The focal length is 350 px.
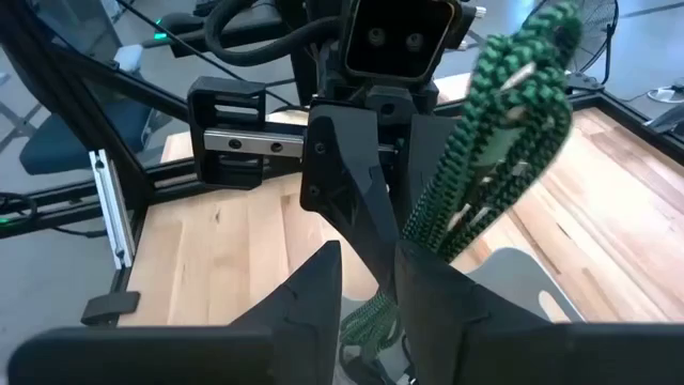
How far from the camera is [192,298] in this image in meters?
0.388

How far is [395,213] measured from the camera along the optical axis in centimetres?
14.9

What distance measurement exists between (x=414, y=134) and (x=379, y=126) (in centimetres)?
2.2

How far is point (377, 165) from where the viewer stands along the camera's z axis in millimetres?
142

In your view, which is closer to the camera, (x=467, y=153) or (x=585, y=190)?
(x=467, y=153)

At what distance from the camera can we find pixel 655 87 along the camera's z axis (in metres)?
2.041

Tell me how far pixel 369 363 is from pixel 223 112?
23.6 centimetres

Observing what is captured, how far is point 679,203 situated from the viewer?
1.339ft

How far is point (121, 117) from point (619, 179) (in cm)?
171.4

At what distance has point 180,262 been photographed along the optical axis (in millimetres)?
427

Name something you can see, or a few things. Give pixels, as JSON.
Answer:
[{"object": "green cable", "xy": [492, 150]}]

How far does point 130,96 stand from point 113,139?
69 millimetres

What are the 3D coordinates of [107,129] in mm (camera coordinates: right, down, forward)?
(-283, -79, 419)

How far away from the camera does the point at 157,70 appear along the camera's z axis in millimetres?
2856

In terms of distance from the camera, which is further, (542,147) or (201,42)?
(201,42)

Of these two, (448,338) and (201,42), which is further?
(201,42)

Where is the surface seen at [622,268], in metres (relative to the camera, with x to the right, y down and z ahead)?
(0.295, 0.078, 0.358)

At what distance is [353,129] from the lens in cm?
15.2
